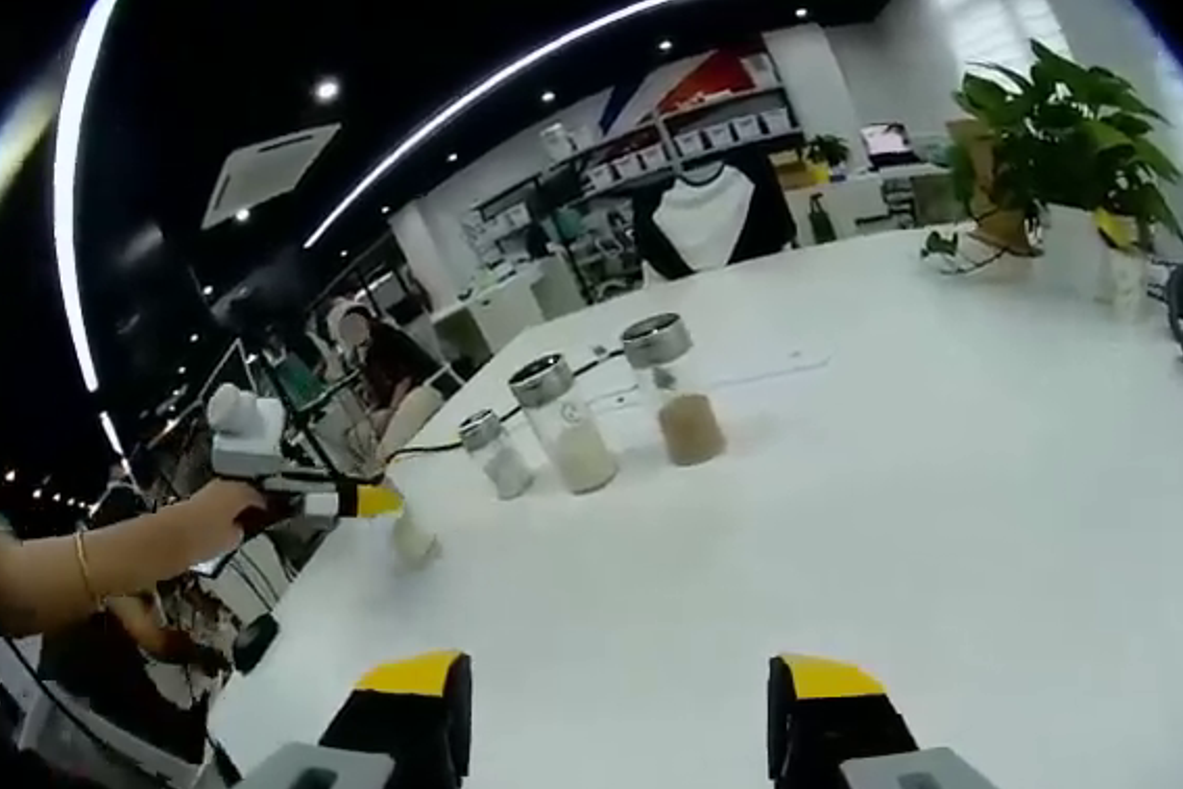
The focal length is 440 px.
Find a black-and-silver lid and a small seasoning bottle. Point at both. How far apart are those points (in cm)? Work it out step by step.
Black-and-silver lid: at (658, 339), depth ≈ 32.5 cm
Small seasoning bottle: at (483, 433), depth ≈ 41.7 cm
Offset in the image plane ≈ 17.6 cm
Depth offset = 41.7 − 32.5 = 9.2 cm
Straight-line distance = √(offset in the image plane² + depth offset²) = √(17.6² + 9.2²) = 19.9 cm
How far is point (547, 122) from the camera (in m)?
3.949
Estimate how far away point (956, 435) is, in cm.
26.6
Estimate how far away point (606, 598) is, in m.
0.294
